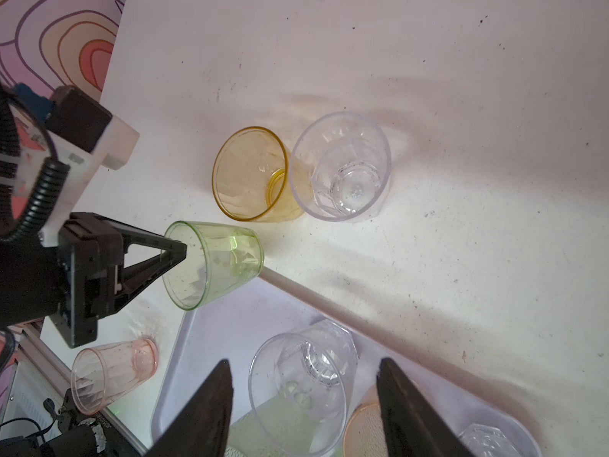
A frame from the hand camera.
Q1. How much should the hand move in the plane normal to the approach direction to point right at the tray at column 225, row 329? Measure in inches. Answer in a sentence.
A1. It's 4.1 in to the left and 6.9 in down in the gripper's frame.

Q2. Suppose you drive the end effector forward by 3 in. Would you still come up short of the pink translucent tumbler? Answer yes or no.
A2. yes

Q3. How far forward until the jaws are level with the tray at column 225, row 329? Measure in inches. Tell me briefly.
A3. About 7.2 in, forward only.

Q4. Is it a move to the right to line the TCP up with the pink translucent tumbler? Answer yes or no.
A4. no

